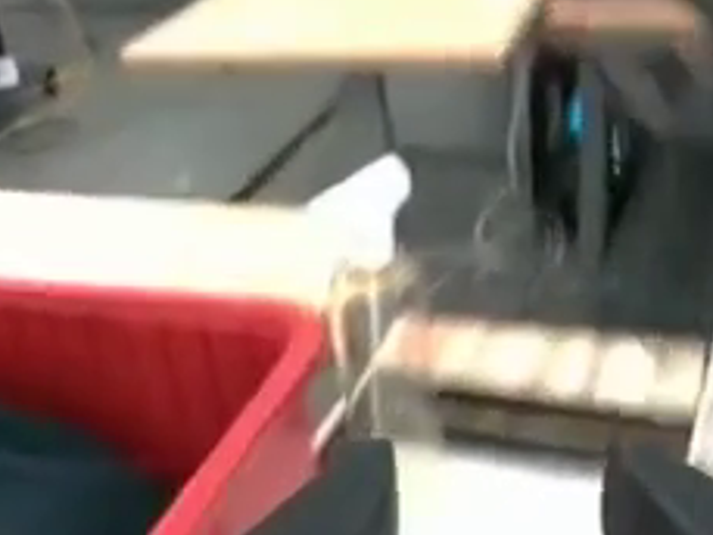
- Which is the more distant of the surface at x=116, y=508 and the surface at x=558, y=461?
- the surface at x=558, y=461
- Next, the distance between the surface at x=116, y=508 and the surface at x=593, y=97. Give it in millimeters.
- approximately 1693 millimeters
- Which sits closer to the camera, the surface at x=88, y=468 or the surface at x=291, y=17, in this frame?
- the surface at x=88, y=468
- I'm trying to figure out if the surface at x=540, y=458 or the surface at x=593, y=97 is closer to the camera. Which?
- the surface at x=540, y=458
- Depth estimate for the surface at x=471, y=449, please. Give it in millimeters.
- approximately 834 millimeters
